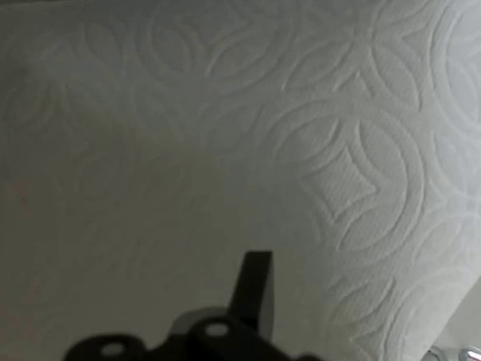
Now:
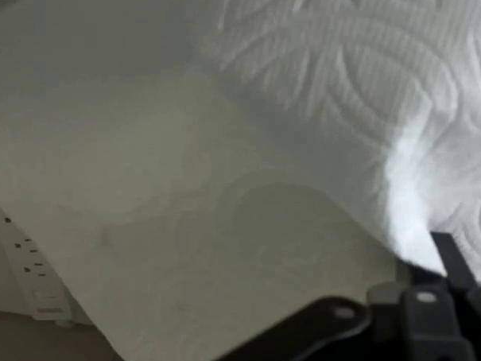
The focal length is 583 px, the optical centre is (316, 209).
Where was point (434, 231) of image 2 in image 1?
moved
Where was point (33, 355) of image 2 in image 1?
out of view
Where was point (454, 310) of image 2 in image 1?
on the gripper
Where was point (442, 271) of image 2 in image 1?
moved
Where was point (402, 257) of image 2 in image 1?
moved
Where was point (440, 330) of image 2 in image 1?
on the gripper
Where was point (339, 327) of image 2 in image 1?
on the gripper
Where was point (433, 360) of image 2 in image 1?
on the gripper
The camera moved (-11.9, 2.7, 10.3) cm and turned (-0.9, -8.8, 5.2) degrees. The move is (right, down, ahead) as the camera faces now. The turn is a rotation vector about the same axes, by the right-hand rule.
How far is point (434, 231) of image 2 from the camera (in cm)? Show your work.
Match in image 1: it moved, so can't triangulate
Depth ≈ 16.6 cm
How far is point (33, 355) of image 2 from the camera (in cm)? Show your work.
Match in image 1: out of view, so can't triangulate
Depth ≈ 57.6 cm
